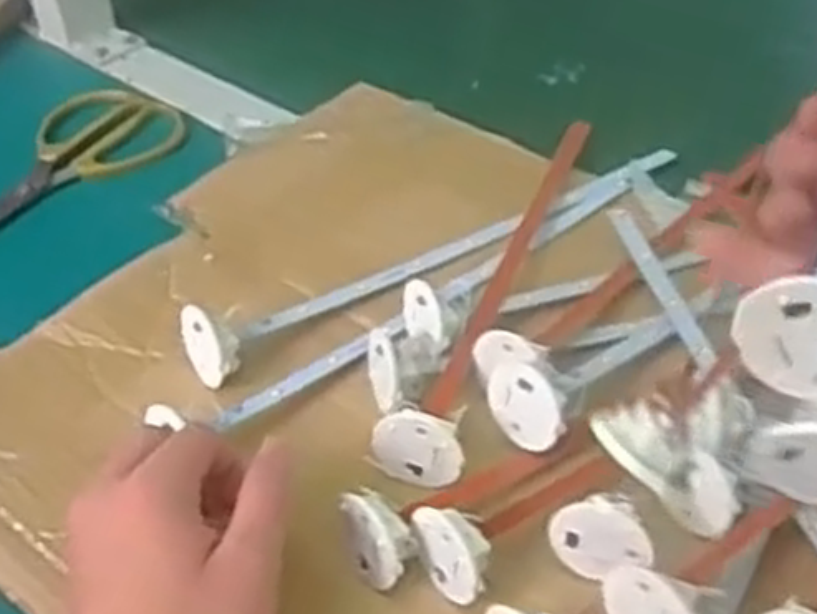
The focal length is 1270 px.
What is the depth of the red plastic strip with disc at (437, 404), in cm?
61.6
